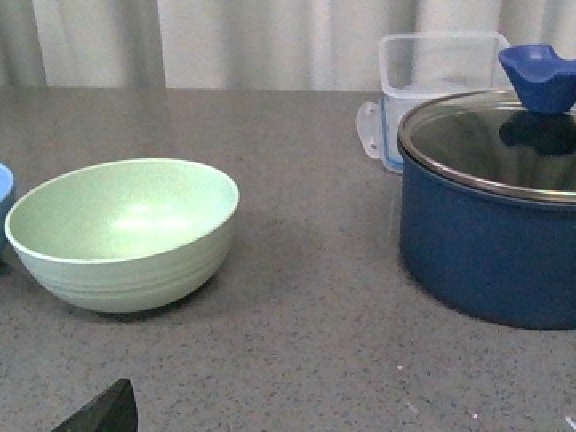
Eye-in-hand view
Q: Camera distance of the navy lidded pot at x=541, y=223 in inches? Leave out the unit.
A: 12.2
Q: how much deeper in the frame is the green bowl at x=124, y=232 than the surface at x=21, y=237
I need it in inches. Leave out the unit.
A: 2.4
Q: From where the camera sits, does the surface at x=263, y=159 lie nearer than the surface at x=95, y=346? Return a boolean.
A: False
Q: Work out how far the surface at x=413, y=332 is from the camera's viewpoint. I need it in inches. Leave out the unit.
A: 13.8
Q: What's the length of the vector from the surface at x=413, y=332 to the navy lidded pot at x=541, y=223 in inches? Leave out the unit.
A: 3.6
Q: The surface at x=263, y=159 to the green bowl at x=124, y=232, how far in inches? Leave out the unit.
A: 7.3
